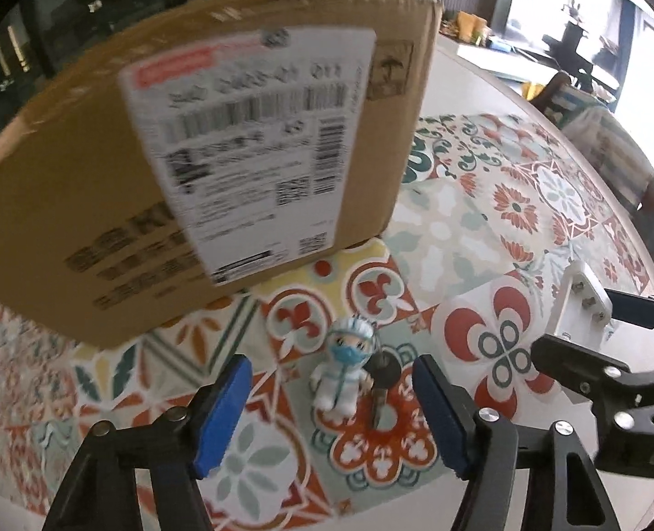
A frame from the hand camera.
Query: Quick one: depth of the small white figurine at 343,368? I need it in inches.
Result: Roughly 5.3 inches.
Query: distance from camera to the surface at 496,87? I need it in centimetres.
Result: Roughly 34.2 centimetres.
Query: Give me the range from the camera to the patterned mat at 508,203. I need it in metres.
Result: The camera is 0.213 metres from the patterned mat at 508,203.
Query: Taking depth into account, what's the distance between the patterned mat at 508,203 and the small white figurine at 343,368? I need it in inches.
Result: Just about 8.1 inches.
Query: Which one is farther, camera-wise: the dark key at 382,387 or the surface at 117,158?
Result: The farther one is the dark key at 382,387.
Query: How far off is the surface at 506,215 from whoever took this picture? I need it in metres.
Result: It's 0.206 metres away.
